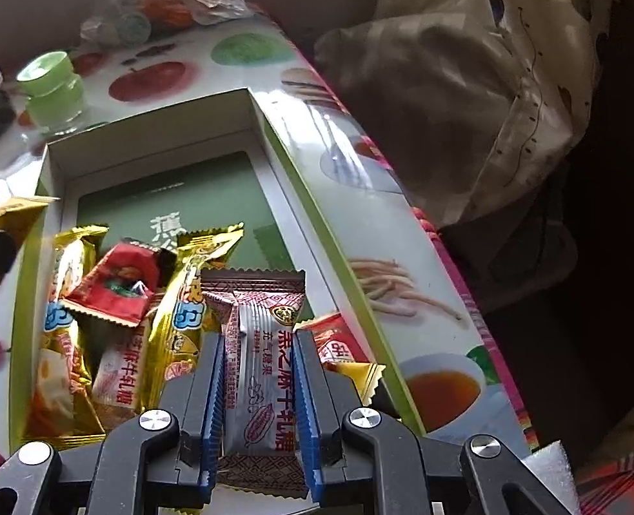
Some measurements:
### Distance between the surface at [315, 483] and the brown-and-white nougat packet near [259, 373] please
42 mm

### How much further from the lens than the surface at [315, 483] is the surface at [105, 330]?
83 mm

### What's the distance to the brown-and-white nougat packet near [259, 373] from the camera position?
107 mm

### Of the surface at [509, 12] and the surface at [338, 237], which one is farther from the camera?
the surface at [509, 12]

